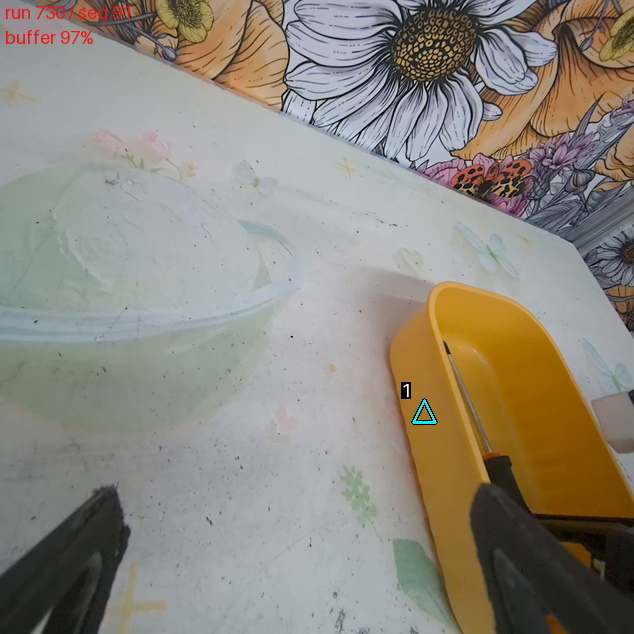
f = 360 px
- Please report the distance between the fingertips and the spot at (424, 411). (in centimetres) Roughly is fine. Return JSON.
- {"value_cm": 18}
